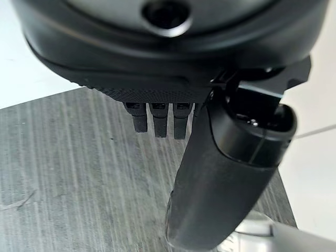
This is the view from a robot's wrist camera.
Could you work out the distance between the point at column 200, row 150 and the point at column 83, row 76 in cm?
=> 5.6
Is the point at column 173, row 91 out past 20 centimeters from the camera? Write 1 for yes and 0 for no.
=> 0
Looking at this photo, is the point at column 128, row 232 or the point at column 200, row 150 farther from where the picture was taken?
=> point at column 128, row 232
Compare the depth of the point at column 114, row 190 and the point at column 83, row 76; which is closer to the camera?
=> point at column 83, row 76
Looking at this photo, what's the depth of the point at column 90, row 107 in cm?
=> 58.2
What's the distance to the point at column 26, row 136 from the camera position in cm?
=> 56.9
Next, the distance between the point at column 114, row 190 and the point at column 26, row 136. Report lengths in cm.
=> 37.3
